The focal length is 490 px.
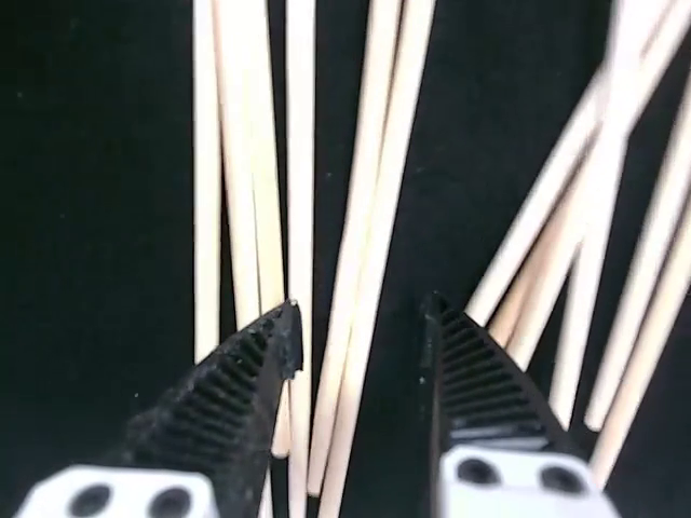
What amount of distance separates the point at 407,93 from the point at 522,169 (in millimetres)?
35

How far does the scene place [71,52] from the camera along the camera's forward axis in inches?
4.18

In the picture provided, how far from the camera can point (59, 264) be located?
118 millimetres

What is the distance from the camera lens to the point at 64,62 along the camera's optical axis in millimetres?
106

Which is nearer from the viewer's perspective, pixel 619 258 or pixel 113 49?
pixel 113 49

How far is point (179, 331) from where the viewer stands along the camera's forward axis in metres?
0.12

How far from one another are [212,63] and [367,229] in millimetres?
52

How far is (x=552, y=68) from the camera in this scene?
0.12 metres

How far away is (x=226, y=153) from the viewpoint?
0.374ft

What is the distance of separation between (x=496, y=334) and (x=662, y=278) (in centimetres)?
4.8

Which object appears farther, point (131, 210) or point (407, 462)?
point (407, 462)

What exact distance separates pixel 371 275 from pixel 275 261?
0.081 feet

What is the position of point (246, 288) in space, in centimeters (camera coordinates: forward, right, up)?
(12.3, -2.3, -1.0)

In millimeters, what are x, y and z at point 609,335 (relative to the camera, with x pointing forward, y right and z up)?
(140, 76, -24)

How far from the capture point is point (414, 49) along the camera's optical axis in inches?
4.38

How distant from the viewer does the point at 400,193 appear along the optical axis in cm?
12.1

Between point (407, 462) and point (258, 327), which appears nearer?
point (258, 327)

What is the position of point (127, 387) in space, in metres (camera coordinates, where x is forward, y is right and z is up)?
(0.127, -0.055, -0.036)

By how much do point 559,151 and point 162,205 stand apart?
0.321ft

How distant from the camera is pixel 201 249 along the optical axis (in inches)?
4.70

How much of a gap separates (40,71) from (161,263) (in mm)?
49
